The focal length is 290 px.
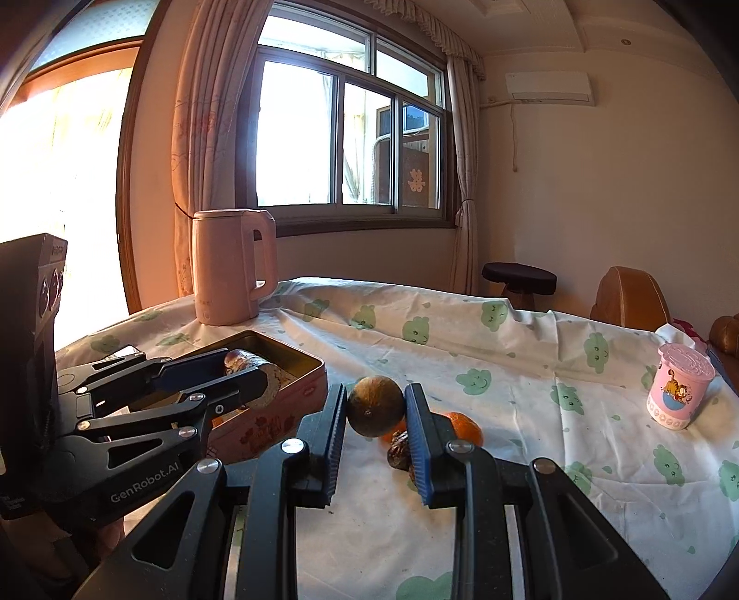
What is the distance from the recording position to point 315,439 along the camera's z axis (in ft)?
0.27

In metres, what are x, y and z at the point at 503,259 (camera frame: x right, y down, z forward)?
(1.205, -0.540, 2.386)

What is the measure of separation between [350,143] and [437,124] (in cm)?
99.6

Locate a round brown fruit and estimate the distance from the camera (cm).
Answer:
[375, 405], 11.1 cm

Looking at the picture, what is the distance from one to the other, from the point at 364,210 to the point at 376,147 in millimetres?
487

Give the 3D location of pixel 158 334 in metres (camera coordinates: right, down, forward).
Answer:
(-0.411, 0.032, 0.431)

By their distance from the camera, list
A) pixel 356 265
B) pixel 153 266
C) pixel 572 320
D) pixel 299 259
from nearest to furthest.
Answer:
pixel 572 320 < pixel 153 266 < pixel 299 259 < pixel 356 265

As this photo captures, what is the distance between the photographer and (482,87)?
189.3 cm

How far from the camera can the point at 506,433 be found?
0.791ft

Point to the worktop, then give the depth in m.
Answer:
(531, 416), 0.259 m

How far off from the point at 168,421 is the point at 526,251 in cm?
263.7

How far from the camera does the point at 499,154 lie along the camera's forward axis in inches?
82.26

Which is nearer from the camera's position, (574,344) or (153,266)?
(574,344)

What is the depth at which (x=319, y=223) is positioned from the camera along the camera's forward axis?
1414mm

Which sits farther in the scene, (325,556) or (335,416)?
(325,556)

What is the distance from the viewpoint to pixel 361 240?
1.65 metres

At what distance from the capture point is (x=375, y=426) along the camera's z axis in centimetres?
11.0

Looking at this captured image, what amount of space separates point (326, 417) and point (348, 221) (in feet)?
5.13

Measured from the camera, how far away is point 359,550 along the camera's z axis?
5.53 inches
